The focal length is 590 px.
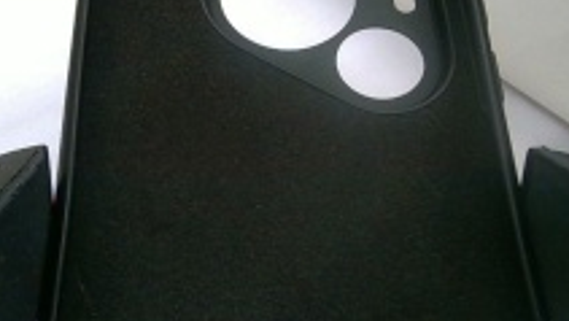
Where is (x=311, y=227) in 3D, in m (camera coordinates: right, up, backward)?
(0.004, -0.010, -0.090)

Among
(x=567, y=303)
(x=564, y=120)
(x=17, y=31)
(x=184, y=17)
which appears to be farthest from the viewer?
(x=564, y=120)

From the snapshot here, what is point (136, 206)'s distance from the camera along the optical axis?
0.291ft

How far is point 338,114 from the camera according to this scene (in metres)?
0.10

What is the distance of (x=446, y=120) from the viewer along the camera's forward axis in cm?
9.9

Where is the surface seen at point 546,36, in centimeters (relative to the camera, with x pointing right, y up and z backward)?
(11.9, 5.7, -28.4)

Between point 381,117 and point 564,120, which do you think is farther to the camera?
point 564,120

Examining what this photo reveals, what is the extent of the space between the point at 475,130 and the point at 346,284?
34 millimetres

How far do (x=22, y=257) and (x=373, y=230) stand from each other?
2.01 inches

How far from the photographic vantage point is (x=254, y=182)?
9.3 cm

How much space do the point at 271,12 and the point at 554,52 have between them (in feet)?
0.45

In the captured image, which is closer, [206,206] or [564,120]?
[206,206]

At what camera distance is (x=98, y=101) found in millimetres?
96

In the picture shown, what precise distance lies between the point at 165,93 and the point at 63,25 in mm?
194

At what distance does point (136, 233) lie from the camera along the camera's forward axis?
0.09 m

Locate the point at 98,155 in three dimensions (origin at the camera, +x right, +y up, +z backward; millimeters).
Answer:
(-30, 1, -92)

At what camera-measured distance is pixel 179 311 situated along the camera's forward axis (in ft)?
0.27

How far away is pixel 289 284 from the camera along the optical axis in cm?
8.6

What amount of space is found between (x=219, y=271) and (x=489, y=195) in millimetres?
43

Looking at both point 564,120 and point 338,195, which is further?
point 564,120

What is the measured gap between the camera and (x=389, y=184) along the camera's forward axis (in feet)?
0.31

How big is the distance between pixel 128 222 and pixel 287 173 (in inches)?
1.03

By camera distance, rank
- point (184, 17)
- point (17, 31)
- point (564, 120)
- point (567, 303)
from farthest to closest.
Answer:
point (564, 120) > point (17, 31) > point (184, 17) > point (567, 303)
